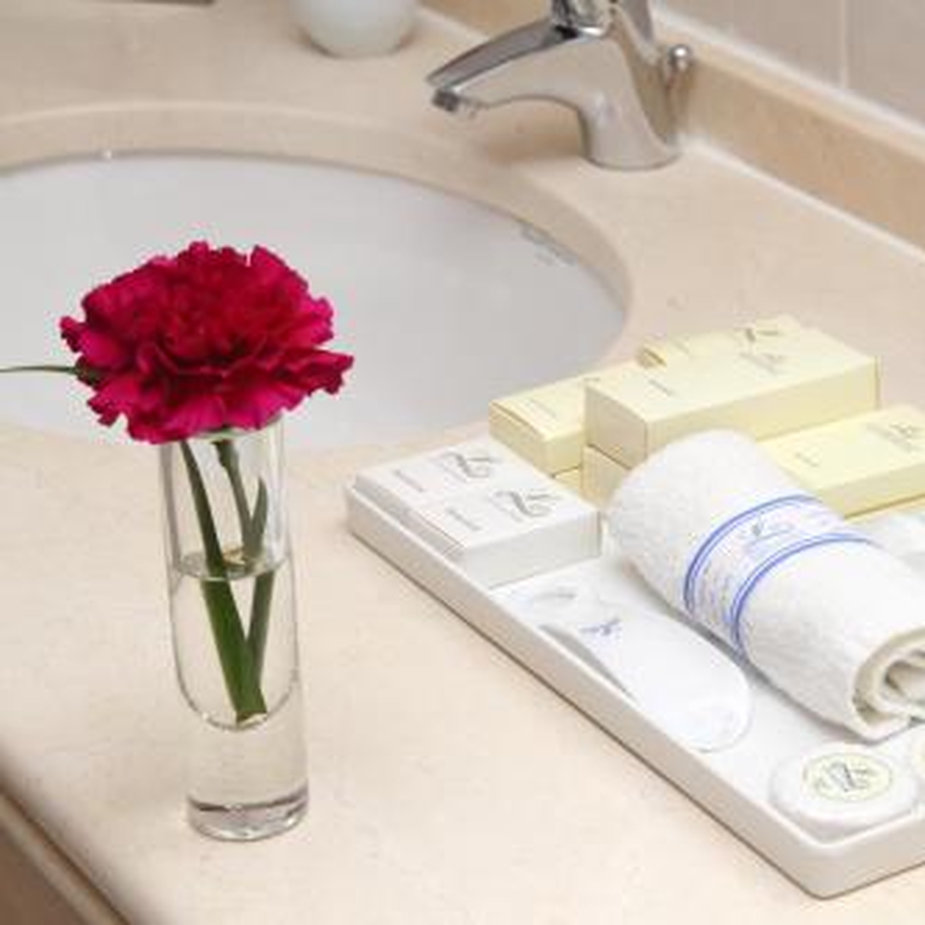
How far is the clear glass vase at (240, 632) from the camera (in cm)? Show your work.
Edge pixels: (219, 432), (253, 841)
Physical size ≈ 13.3 cm
Apparent size = √((253 − 219)² + (841 − 432)²) = 410 px
Focal length ≈ 4150 px
Distance from the camera = focal length × physical size ÷ apparent size = 4150 × 13.3 ÷ 410 = 134.6 cm
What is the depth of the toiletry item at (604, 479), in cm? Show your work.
Edge pixels: (583, 449), (625, 476)
Physical size ≈ 1.8 cm
Apparent size = √((625 − 583)² + (476 − 449)²) = 50 px
Distance from the camera = focal length × physical size ÷ apparent size = 4150 × 1.8 ÷ 50 = 149.4 cm
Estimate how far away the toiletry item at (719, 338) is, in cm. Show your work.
Edge pixels: (634, 357), (802, 324)
Physical size ≈ 6.5 cm
Apparent size = √((802 − 634)² + (357 − 324)²) = 171 px
Distance from the camera = focal length × physical size ÷ apparent size = 4150 × 6.5 ÷ 171 = 157.7 cm
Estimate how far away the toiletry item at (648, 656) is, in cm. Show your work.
Edge pixels: (533, 586), (736, 741)
Physical size ≈ 8.8 cm
Apparent size = √((736 − 533)² + (741 − 586)²) = 255 px
Distance from the camera = focal length × physical size ÷ apparent size = 4150 × 8.8 ÷ 255 = 143.2 cm
